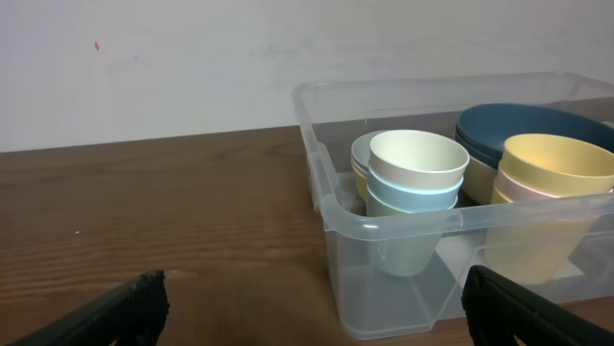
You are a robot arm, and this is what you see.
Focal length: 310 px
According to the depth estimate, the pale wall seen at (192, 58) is 52.0 centimeters from the camera.
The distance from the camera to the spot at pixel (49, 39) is 47.4 centimeters.
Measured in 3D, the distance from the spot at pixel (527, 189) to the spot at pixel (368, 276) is 14.1 centimeters.
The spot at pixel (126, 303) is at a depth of 7.5 centimeters.
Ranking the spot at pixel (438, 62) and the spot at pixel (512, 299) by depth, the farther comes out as the spot at pixel (438, 62).
